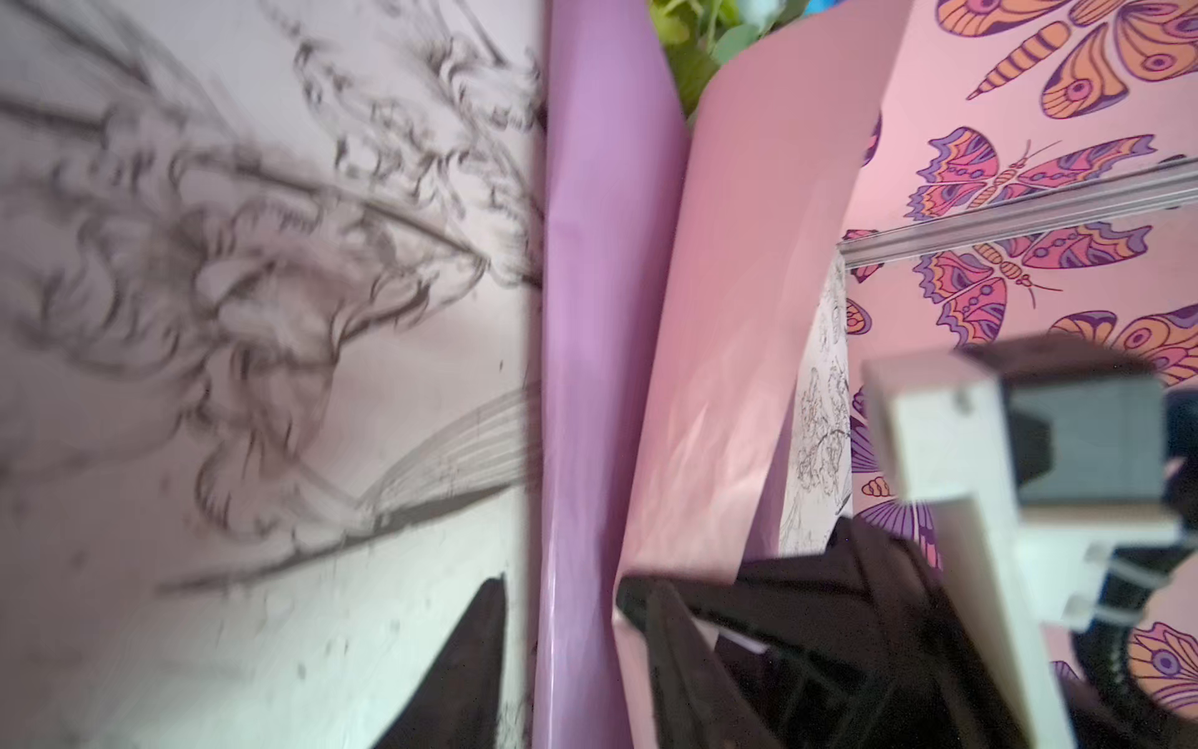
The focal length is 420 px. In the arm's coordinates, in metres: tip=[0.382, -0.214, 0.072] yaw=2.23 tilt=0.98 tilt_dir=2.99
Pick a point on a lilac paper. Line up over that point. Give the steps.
Lilac paper: at (618, 131)
Where the gripper would land: (429, 556)
Gap right in the image ≈ 0.057 m
Gap up in the image ≈ 0.152 m
Image right, in the arm's axes = (cos(yaw), sin(yaw)) = (cos(2.23), sin(2.23)) = (-0.612, 0.790)
Image up, in the arm's axes = (-sin(yaw), cos(yaw)) = (-0.790, -0.612)
Move = gap right * image right + gap up * image up = 0.057 * (-0.612, 0.790) + 0.152 * (-0.790, -0.612) = (-0.155, -0.048) m
Goal = tip + move = (0.382, -0.214) + (-0.155, -0.048) = (0.227, -0.262) m
Length of the move = sqrt((-0.155)^2 + (-0.048)^2) = 0.162 m
Lined up to begin with (within 0.02 m)? 0.162 >= 0.02, so no
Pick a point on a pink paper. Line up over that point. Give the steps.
Pink paper: at (788, 110)
Where the gripper would land: (429, 556)
Gap right in the image ≈ 0.063 m
Gap up in the image ≈ 0.132 m
Image right, in the arm's axes = (cos(yaw), sin(yaw)) = (cos(2.23), sin(2.23)) = (-0.612, 0.790)
Image up, in the arm's axes = (-sin(yaw), cos(yaw)) = (-0.790, -0.612)
Move = gap right * image right + gap up * image up = 0.063 * (-0.612, 0.790) + 0.132 * (-0.790, -0.612) = (-0.143, -0.031) m
Goal = tip + move = (0.382, -0.214) + (-0.143, -0.031) = (0.239, -0.245) m
Length of the move = sqrt((-0.143)^2 + (-0.031)^2) = 0.146 m
Lined up to begin with (within 0.02 m)? 0.146 >= 0.02, so no
